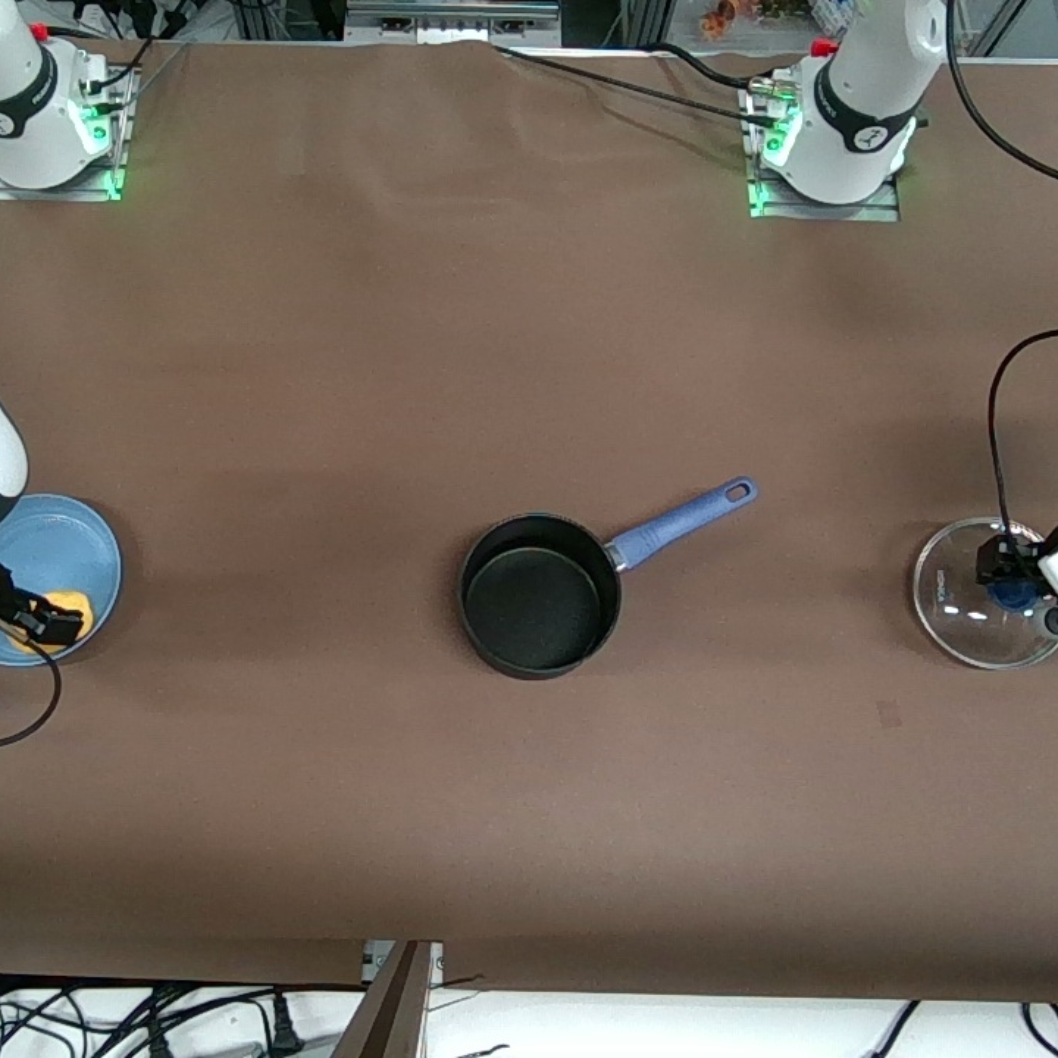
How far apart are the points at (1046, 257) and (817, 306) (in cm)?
31.4
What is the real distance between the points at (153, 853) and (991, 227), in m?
1.274
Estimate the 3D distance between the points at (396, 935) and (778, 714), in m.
0.467
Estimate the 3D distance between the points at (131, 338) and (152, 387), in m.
0.072
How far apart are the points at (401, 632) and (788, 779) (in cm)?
44.1
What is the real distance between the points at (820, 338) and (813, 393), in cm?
7.4
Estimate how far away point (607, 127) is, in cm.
128.5
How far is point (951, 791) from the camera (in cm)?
101.5
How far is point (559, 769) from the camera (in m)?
1.022
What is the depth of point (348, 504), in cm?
112.1
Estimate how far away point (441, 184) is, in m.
1.252
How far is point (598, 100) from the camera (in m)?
1.300
